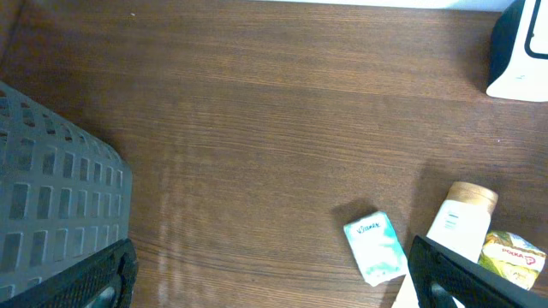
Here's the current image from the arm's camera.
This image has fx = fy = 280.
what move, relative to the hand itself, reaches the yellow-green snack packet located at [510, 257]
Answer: right by 26.7 cm, down by 16.8 cm, forward by 15.8 cm
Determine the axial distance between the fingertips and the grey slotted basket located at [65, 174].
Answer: 15.3 cm
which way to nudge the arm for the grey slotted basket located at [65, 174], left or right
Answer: left
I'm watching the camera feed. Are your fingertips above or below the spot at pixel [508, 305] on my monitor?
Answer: above
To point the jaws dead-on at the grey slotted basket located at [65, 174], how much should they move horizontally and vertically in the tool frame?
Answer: left by 19.7 cm, down by 5.8 cm
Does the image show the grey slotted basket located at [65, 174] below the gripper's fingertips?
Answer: no
